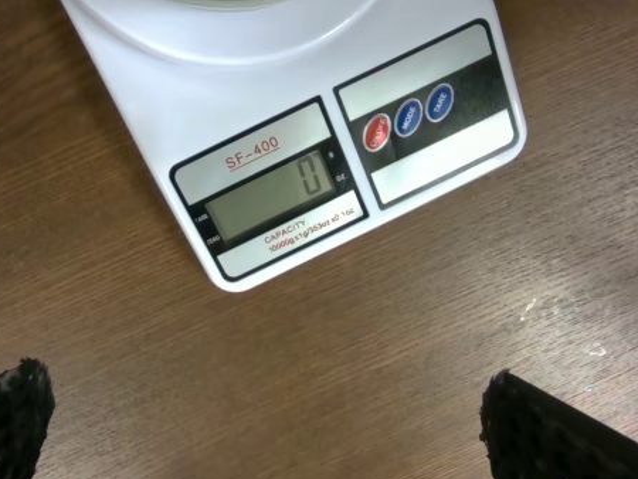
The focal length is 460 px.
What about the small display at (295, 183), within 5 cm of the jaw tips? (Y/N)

N

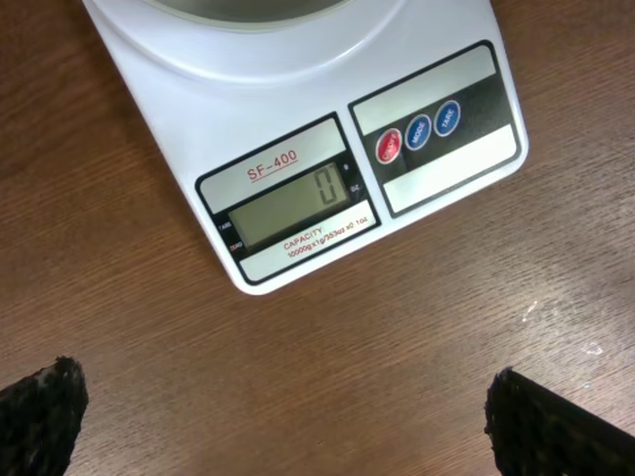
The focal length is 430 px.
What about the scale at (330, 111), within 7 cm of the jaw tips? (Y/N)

N

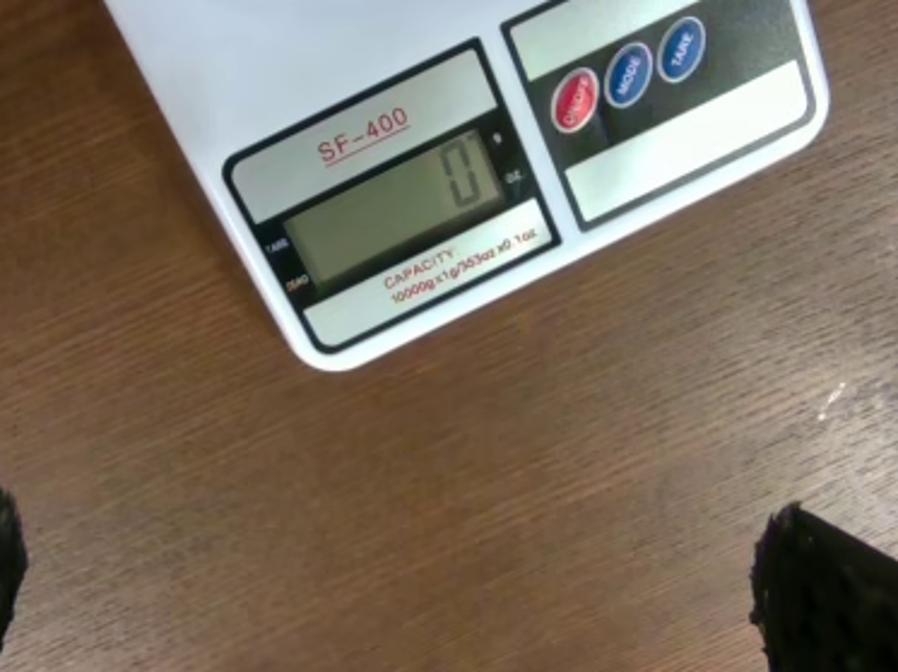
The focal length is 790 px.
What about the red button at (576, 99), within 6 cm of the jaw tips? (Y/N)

N

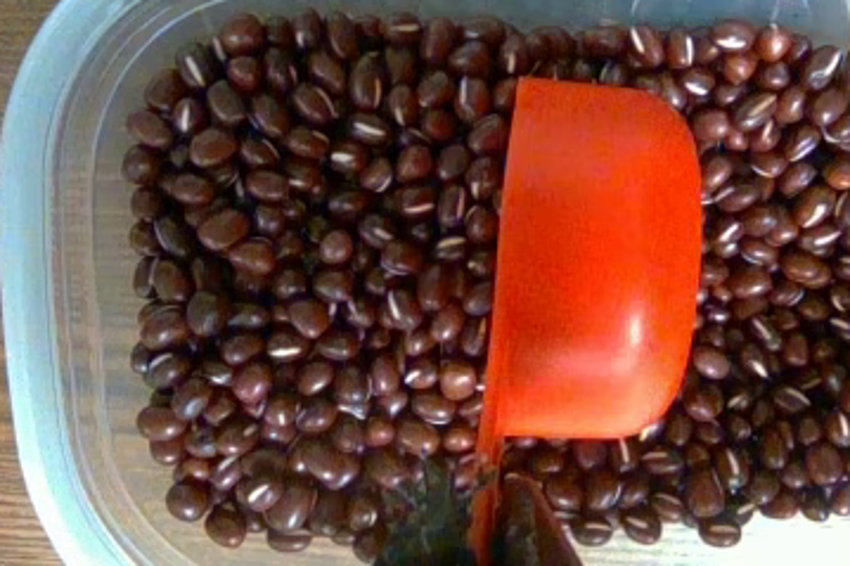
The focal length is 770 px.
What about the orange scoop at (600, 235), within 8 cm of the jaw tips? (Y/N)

Y

